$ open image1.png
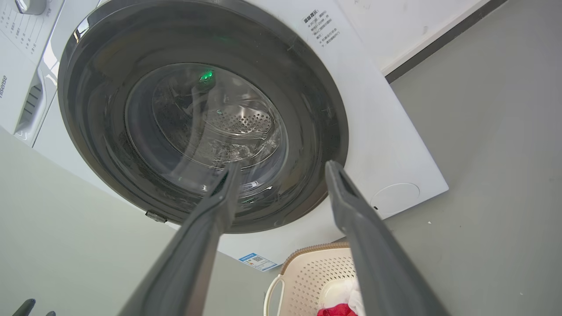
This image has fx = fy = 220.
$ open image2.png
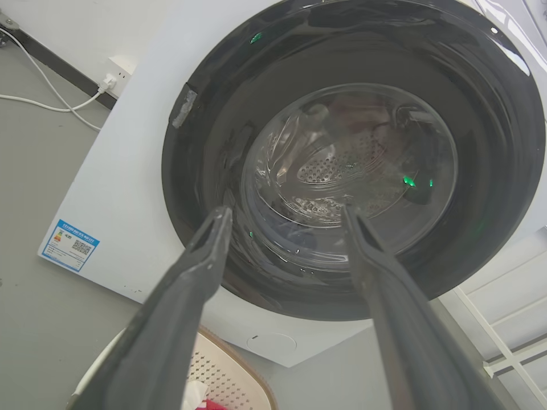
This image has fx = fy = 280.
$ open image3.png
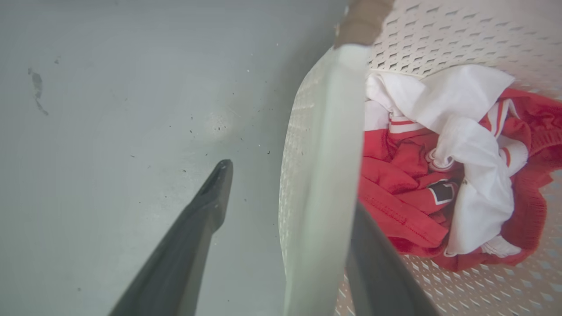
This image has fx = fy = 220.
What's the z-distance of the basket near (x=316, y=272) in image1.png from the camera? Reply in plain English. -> Relative to the camera, the basket near (x=316, y=272) in image1.png sits at a depth of 57.4cm.
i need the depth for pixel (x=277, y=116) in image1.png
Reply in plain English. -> From where the picture was taken, pixel (x=277, y=116) in image1.png is about 39.3cm away.
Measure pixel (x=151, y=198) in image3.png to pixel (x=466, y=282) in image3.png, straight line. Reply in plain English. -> Measured in 3D, the distance from pixel (x=151, y=198) in image3.png to pixel (x=466, y=282) in image3.png is 34.7cm.
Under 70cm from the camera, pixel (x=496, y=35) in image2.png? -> yes
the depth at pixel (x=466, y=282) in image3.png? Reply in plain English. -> Measured from the camera, pixel (x=466, y=282) in image3.png is 21.2cm away.
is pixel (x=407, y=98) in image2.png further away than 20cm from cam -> yes
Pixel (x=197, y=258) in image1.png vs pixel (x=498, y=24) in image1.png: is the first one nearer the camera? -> yes
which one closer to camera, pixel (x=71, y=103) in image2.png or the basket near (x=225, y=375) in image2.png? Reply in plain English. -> Between pixel (x=71, y=103) in image2.png and the basket near (x=225, y=375) in image2.png, the one more in the foreground is the basket near (x=225, y=375) in image2.png.
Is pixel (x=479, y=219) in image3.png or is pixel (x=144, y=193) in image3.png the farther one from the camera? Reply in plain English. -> From the camera's viewpoint, the farther of pixel (x=479, y=219) in image3.png and pixel (x=144, y=193) in image3.png is pixel (x=144, y=193) in image3.png.
